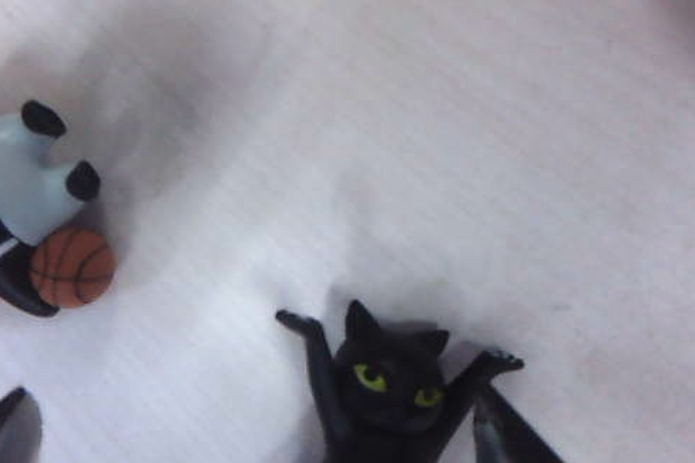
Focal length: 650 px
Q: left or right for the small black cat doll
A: Right
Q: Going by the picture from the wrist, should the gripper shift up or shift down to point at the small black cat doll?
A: Down
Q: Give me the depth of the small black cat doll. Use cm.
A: Approx. 10.5 cm
